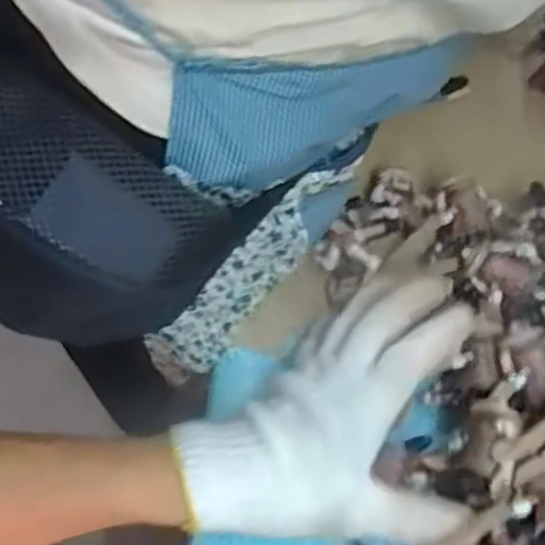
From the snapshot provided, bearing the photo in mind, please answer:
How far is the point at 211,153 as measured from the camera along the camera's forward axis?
378 millimetres

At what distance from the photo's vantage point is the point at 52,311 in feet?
1.277

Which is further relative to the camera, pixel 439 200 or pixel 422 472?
pixel 439 200

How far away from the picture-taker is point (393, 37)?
0.357 metres

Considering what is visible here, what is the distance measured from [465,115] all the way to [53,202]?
1.324 feet

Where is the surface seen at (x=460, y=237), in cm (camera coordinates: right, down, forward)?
(12.9, -2.4, 51.2)

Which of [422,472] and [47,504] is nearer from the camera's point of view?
[47,504]

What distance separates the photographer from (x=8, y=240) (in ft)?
1.163

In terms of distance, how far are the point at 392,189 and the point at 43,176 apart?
0.894 feet

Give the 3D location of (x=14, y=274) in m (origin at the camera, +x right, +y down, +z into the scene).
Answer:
(-0.138, 0.001, 0.371)

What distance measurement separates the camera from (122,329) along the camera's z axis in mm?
418

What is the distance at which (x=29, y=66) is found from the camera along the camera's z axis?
0.343 m

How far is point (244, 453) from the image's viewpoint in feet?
1.296

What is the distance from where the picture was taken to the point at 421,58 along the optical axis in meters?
0.391

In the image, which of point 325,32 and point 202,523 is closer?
point 325,32

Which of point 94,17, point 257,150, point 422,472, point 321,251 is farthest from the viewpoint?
point 321,251

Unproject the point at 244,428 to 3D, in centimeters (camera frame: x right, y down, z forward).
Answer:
(-1.6, 9.0, 41.1)

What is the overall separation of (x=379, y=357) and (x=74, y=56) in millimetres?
231

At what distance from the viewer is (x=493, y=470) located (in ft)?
1.299

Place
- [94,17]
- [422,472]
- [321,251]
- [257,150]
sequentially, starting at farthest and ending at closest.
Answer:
[321,251], [422,472], [257,150], [94,17]

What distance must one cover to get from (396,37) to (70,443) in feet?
0.940

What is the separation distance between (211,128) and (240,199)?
0.050 m

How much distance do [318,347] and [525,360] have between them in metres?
0.123
